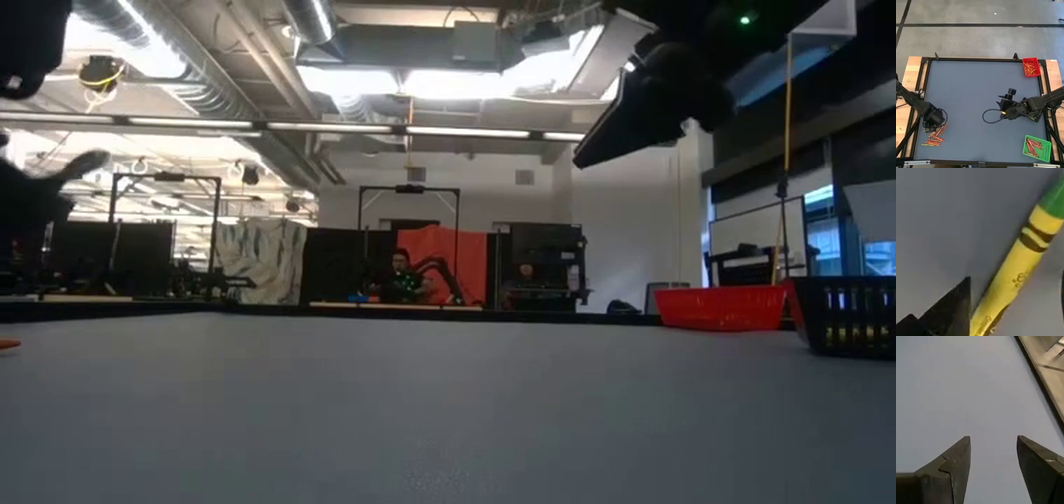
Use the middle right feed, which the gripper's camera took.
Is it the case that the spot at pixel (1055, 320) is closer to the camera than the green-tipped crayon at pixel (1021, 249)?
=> Nope.
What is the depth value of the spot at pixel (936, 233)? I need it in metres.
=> ~0.102m.
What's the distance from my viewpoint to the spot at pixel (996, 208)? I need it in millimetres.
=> ~98mm.
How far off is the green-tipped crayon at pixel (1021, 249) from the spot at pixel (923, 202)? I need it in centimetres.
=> ~3.2cm.
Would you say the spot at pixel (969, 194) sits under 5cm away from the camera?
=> Nope.
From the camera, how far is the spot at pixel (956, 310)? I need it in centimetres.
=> ~8.2cm.
